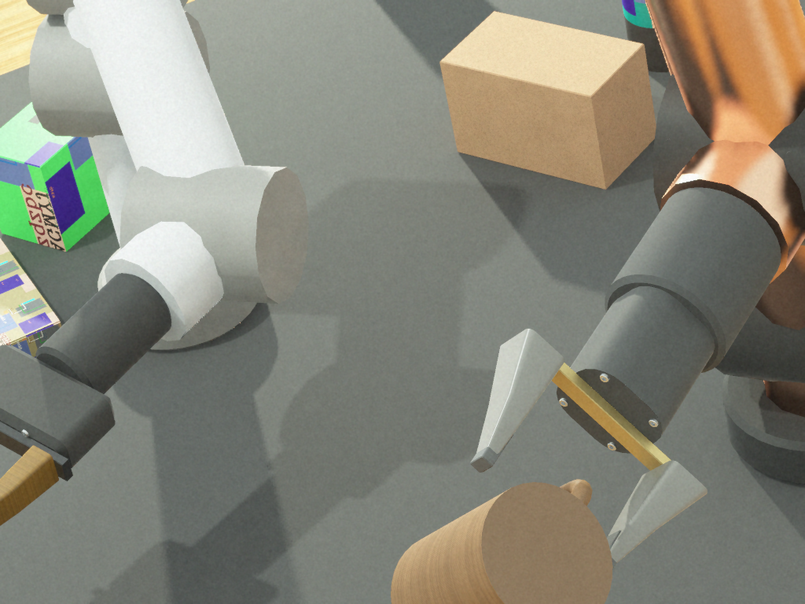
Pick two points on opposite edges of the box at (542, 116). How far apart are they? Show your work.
Real size: about 10.7 cm
Edges: (531, 169), (563, 27)
Size in pixels = sqrt((563 - 531)^2 + (169 - 27)^2) = 146 px
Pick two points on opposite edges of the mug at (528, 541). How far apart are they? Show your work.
Real size: about 9.6 cm
Edges: (417, 541), (607, 541)
Size in pixels = 607 - 417 = 190 px
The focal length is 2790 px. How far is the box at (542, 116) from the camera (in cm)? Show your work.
Depth = focal length * real size / size in pixels = 2790 * 10.7 / 146 = 204.5 cm
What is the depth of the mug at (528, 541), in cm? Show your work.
Depth = focal length * real size / size in pixels = 2790 * 9.6 / 190 = 141.0 cm
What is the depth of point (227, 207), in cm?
173.8
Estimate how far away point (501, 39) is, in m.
2.055
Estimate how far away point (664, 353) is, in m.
1.409
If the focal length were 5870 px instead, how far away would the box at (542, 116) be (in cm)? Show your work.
Depth = focal length * real size / size in pixels = 5870 * 10.7 / 146 = 430.2 cm
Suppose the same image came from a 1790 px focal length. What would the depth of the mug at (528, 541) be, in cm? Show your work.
Depth = focal length * real size / size in pixels = 1790 * 9.6 / 190 = 90.4 cm
